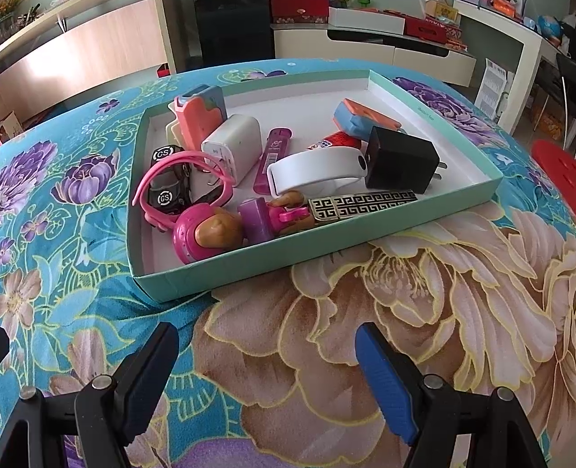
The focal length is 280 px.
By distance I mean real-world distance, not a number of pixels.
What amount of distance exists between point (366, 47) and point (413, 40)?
1.041 ft

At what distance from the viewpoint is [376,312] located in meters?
0.144

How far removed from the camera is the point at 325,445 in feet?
0.332

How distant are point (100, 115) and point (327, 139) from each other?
341mm

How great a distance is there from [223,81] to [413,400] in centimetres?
40.9

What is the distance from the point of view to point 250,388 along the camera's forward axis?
0.119 m

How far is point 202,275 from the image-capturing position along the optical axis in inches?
5.59

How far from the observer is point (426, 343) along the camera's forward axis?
0.130 metres

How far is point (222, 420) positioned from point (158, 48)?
153.8 centimetres

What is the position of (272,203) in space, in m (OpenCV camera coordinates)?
(-0.008, -0.017, 0.151)

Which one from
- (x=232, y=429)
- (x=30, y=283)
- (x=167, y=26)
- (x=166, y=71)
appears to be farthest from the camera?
(x=166, y=71)

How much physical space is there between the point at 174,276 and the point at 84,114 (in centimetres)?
39.7

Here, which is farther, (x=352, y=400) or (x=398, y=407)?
(x=352, y=400)

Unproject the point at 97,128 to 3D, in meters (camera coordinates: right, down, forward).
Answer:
(-0.256, -0.153, 0.296)

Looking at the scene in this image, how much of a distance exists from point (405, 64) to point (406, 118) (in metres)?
1.360

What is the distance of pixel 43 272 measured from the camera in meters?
0.158

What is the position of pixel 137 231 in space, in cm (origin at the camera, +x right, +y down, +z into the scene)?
(-9.9, -0.3, 16.3)

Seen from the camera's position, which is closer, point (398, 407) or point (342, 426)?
point (398, 407)

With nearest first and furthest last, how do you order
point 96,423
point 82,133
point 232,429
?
1. point 96,423
2. point 232,429
3. point 82,133

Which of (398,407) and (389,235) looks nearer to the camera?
(398,407)

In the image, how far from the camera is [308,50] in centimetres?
113.2

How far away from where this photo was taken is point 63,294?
5.80 inches

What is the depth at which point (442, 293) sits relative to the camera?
0.489 ft
